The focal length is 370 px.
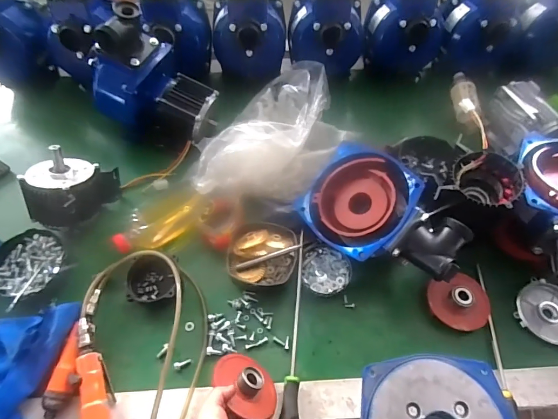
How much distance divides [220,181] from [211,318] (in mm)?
273

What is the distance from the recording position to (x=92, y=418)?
602 millimetres

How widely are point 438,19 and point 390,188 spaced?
60.5 cm

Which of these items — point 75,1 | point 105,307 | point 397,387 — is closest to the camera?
point 397,387

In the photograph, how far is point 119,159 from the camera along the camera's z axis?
1.002 m

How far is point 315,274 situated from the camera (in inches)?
29.86

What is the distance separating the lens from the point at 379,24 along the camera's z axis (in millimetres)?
1013

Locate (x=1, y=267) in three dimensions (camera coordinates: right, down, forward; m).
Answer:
(-0.547, 0.114, 0.737)

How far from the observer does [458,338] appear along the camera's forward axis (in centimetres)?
69.9

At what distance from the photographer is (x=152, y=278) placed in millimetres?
748

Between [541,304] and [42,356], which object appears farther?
[541,304]

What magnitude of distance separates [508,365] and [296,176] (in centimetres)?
53.4

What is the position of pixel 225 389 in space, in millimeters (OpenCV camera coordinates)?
(-79, 266, 556)

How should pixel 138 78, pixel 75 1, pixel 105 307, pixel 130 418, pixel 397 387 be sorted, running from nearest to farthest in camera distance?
pixel 397 387
pixel 130 418
pixel 105 307
pixel 138 78
pixel 75 1

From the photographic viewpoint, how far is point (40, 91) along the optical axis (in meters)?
1.034

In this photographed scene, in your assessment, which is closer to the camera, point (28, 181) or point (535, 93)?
point (28, 181)

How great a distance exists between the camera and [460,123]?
40.68 inches

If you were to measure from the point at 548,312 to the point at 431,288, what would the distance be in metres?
0.231

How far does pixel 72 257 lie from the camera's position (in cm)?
79.8

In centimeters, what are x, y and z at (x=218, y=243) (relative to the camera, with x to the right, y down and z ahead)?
(-12.4, 7.0, 76.5)

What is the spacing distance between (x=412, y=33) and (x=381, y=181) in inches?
18.99

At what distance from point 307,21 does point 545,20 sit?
67.4 centimetres
